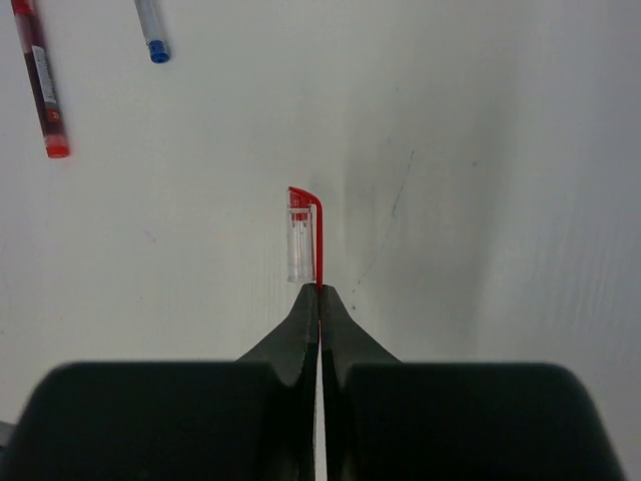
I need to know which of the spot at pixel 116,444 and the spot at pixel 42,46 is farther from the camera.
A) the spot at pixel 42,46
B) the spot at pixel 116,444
A
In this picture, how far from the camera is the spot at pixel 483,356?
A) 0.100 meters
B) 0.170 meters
B
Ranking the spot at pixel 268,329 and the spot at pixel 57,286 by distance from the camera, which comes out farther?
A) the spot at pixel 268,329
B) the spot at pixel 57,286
B
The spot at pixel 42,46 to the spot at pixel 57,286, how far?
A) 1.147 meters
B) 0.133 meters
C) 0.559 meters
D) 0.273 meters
B
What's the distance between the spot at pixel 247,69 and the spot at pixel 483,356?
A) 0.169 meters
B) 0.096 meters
A
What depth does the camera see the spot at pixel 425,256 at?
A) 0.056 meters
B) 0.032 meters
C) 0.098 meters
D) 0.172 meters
D
